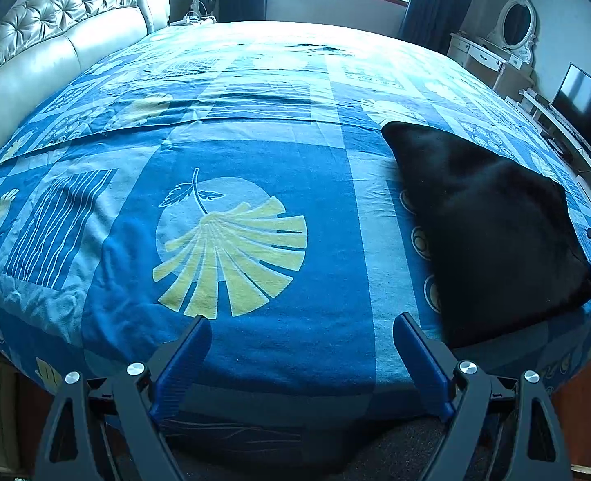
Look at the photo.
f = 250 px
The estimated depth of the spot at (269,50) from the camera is 53.6 centimeters.
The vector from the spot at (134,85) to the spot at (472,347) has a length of 72.2 centimeters.
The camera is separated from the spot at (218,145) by 26.0 centimeters.
